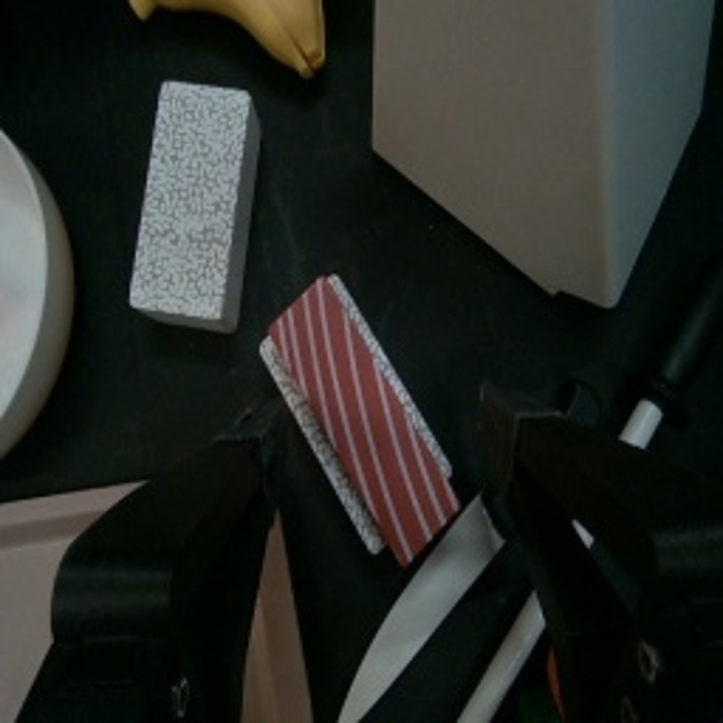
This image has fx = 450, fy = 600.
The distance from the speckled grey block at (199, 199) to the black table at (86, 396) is 6.4 cm.
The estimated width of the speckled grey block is 3.3 cm.
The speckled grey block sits 14.5 cm from the camera.
